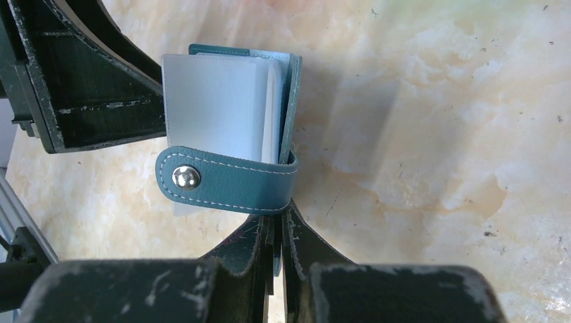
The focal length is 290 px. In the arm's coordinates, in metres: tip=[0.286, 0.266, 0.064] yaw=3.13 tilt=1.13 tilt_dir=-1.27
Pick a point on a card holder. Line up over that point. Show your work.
Card holder: pixel (207, 178)
Going straight down, the gripper lands at: (277, 203)
Error right in the image ≈ 0.009 m (measured in the arm's xy plane; from this camera angle, the point appears left of the landing spot)
Error up in the image ≈ 0.007 m
Image right, in the arm's axes = (cos(yaw), sin(yaw)) = (cos(3.13), sin(3.13)) = (-1.000, 0.012)
Image up, in the arm's axes = (-sin(yaw), cos(yaw)) = (-0.012, -1.000)
Move = error right × image right + error up × image up = 0.009 × (-1.000, 0.012) + 0.007 × (-0.012, -1.000) = (-0.009, -0.007) m
Target = tip + move = (0.286, 0.266) + (-0.009, -0.007) = (0.277, 0.259) m
Length of the move = √((-0.009)² + (-0.007)²) = 0.011 m
Lined up already (within 0.02 m)? 0.011 < 0.02, so yes
